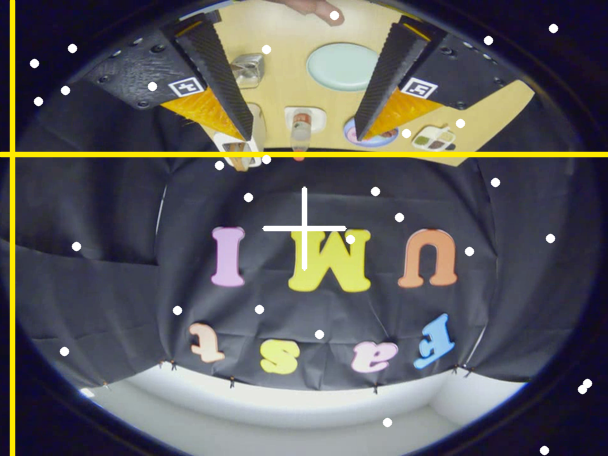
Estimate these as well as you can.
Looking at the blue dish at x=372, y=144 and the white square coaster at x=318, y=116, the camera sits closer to the white square coaster.
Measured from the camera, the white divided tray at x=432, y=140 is 603 millimeters away.
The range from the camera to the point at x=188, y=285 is 829 millimeters.
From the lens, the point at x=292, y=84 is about 436 millimeters away.
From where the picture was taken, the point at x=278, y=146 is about 791 millimeters away.
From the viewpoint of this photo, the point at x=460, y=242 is 789 millimeters away.
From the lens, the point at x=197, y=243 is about 865 millimeters away.
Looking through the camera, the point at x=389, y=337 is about 761 millimeters away.
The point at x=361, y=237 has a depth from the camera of 843 millimeters.
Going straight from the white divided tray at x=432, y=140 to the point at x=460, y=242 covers 576 millimeters.
